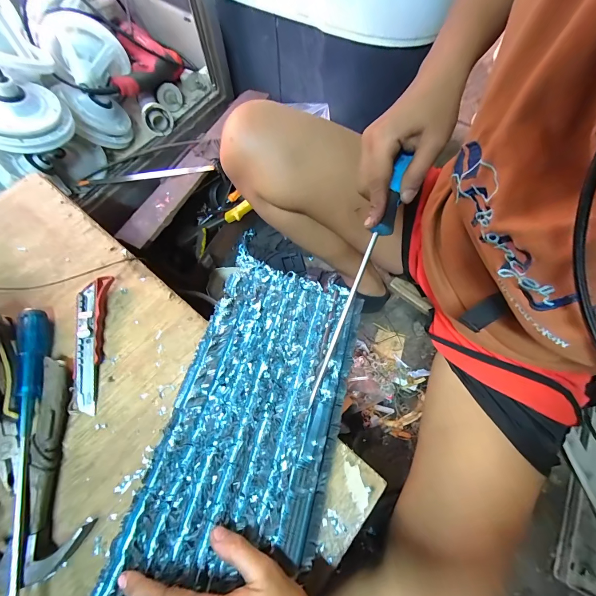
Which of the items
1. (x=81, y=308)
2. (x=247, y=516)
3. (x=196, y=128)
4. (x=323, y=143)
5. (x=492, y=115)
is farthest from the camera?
(x=196, y=128)

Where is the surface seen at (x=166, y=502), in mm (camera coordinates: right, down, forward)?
(-118, 183, 266)

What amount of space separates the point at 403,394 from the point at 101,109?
0.837 metres

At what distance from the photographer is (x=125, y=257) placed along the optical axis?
392mm

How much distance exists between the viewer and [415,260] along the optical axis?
45.3 centimetres

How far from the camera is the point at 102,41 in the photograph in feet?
1.755

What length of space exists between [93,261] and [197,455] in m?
0.285

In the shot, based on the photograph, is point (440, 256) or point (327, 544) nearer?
point (327, 544)

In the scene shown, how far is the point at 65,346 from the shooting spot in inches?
13.86

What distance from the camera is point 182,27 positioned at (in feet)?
2.091

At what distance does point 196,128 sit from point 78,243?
44.1 cm

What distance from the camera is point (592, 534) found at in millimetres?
552

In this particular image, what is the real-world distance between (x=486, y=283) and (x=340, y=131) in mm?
269

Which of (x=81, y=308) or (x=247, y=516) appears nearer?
(x=247, y=516)

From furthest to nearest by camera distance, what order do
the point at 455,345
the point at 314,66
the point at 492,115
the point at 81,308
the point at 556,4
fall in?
the point at 314,66, the point at 455,345, the point at 81,308, the point at 492,115, the point at 556,4

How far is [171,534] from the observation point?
10.09 inches

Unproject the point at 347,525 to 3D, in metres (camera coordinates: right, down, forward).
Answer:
(0.050, 0.227, 0.297)

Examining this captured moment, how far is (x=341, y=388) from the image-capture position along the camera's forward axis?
1.081 feet

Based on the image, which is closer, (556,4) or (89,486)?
(556,4)

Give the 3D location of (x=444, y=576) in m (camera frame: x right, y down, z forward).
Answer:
(0.160, 0.305, 0.326)

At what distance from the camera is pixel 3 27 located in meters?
0.445

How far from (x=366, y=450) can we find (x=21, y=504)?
0.518m

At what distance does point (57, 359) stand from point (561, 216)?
48.2cm
